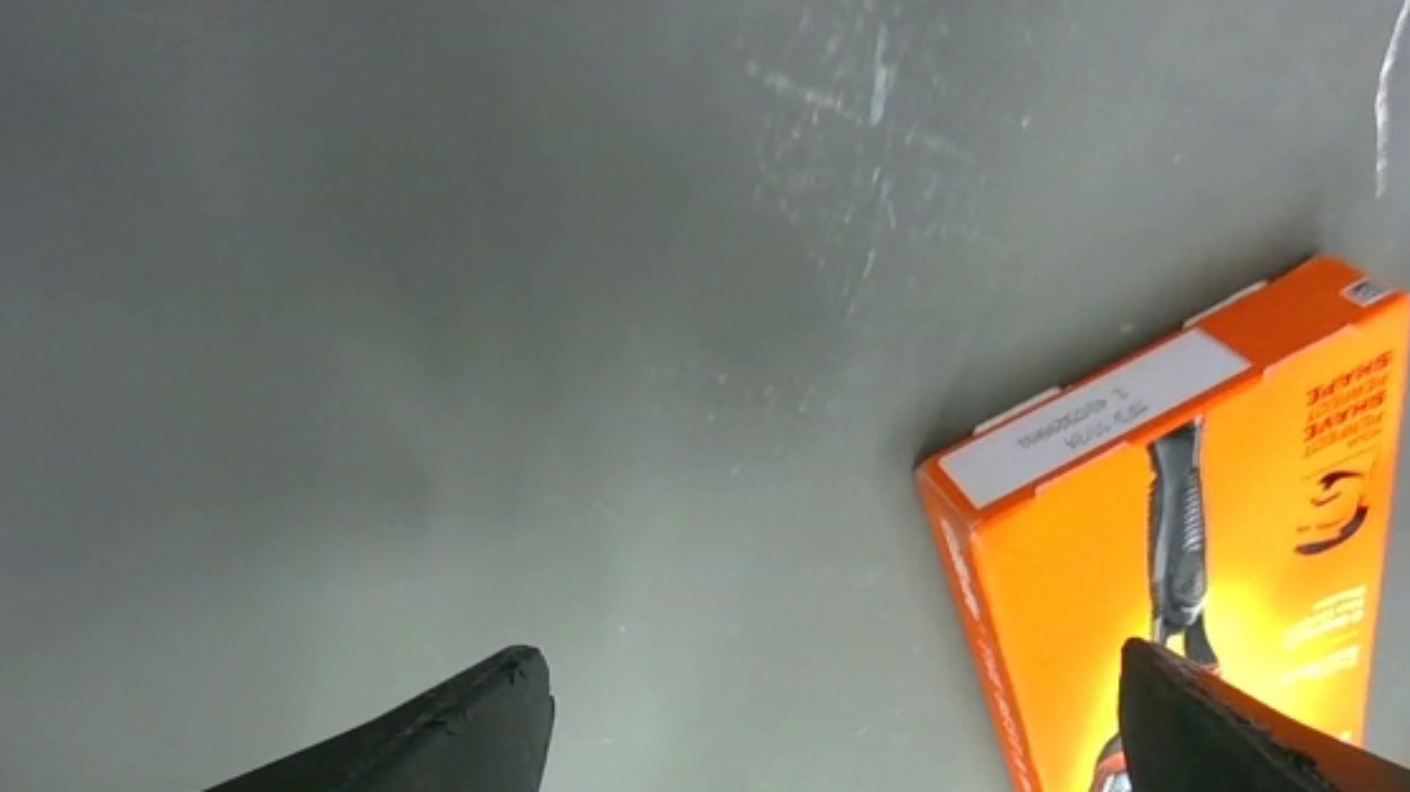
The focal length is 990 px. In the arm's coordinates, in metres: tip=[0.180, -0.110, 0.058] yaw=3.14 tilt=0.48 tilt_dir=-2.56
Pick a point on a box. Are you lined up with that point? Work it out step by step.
Box: pixel (1191, 499)
Where the gripper would land: (727, 504)
Gap right in the picture ≈ 0.089 m
Gap up in the picture ≈ -0.008 m
Picture right, in the arm's axes = (cos(yaw), sin(yaw)) = (cos(3.14), sin(3.14)) = (-1.000, 0.002)
Picture up, in the arm's axes = (-sin(yaw), cos(yaw)) = (-0.002, -1.000)
Move = gap right × picture right + gap up × picture up = 0.089 × (-1.000, 0.002) + (-0.008) × (-0.002, -1.000) = (-0.089, 0.008) m
New position = tip + move = (0.180, -0.110) + (-0.089, 0.008) = (0.091, -0.102) m
Length of the move = √((-0.089)² + 0.008²) = 0.089 m
Lined up (within 0.02 m)? 0.089 ≥ 0.02, so no
